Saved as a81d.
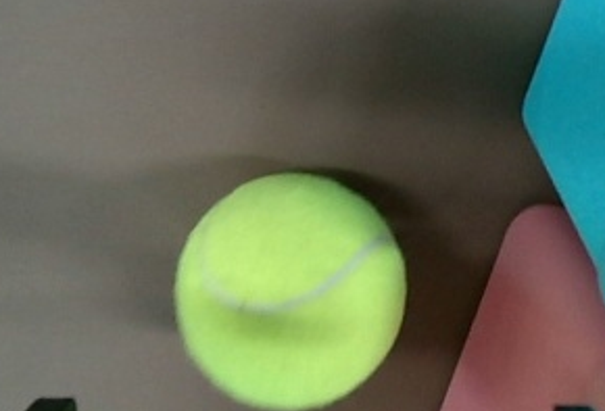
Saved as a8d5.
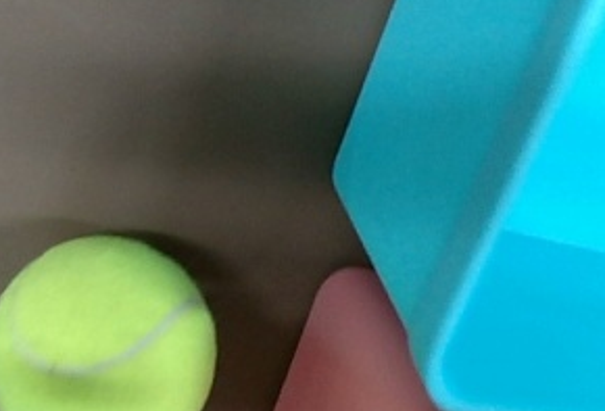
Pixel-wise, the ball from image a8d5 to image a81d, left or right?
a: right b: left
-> a
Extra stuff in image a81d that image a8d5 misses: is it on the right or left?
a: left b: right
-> a
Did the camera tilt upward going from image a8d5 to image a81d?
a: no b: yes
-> a
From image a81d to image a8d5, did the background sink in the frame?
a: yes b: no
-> a
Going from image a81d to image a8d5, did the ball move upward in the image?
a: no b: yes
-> a
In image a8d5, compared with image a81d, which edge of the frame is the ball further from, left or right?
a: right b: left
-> a
